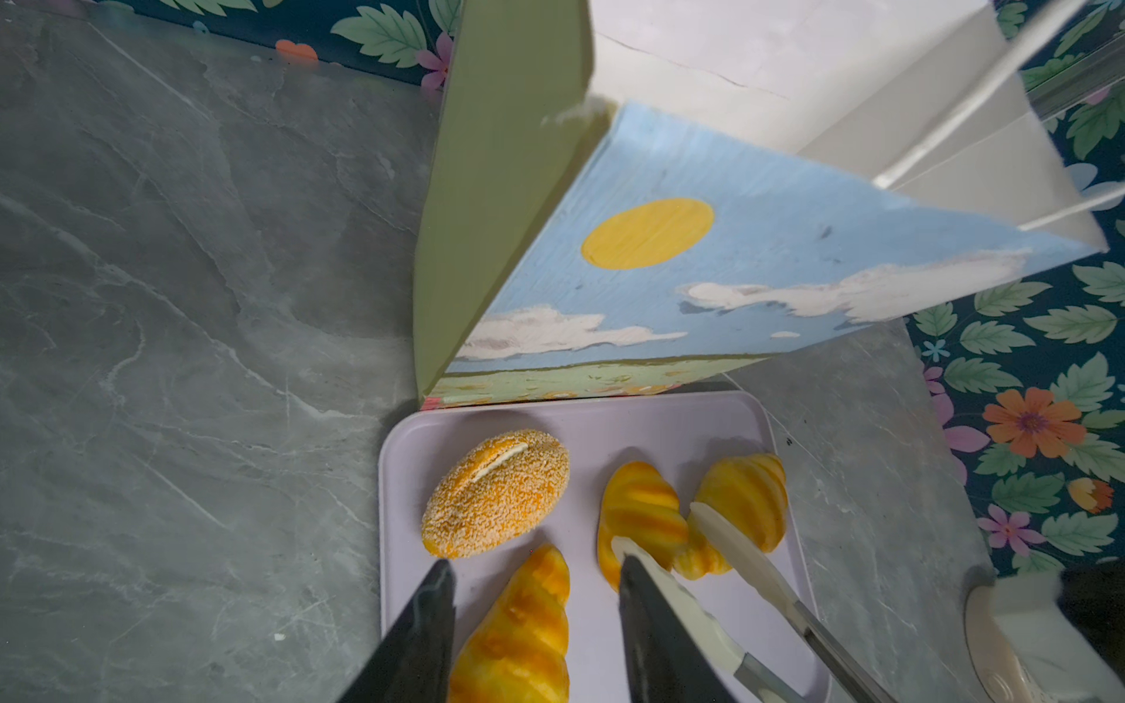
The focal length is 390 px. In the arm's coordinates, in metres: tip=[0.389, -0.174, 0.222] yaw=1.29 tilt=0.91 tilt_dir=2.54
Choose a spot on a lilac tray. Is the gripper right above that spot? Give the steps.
Lilac tray: pixel (677, 430)
Where the gripper would land: (425, 546)
Error right in the image ≈ 0.227 m
Error up in the image ≈ 0.088 m
Image right, in the arm's axes = (cos(yaw), sin(yaw)) = (cos(1.29), sin(1.29)) = (0.277, 0.961)
Image up, in the arm's axes = (-sin(yaw), cos(yaw)) = (-0.961, 0.277)
Move = error right × image right + error up × image up = 0.227 × (0.277, 0.961) + 0.088 × (-0.961, 0.277) = (-0.022, 0.243) m
Target = tip + move = (0.389, -0.174) + (-0.022, 0.243) = (0.367, 0.069) m
Length of the move = √((-0.022)² + 0.243²) = 0.244 m
Lined up (within 0.02 m)? 0.244 ≥ 0.02, so no
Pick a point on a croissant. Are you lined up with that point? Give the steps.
Croissant: pixel (642, 516)
Where the gripper would land: (425, 546)
Error right in the image ≈ 0.153 m
Error up in the image ≈ 0.016 m
Image right, in the arm's axes = (cos(yaw), sin(yaw)) = (cos(1.29), sin(1.29)) = (0.277, 0.961)
Image up, in the arm's axes = (-sin(yaw), cos(yaw)) = (-0.961, 0.277)
Move = error right × image right + error up × image up = 0.153 × (0.277, 0.961) + 0.016 × (-0.961, 0.277) = (0.027, 0.151) m
Target = tip + move = (0.389, -0.174) + (0.027, 0.151) = (0.416, -0.023) m
Length of the move = √(0.027² + 0.151²) = 0.153 m
Lined up (within 0.02 m)? 0.153 ≥ 0.02, so no
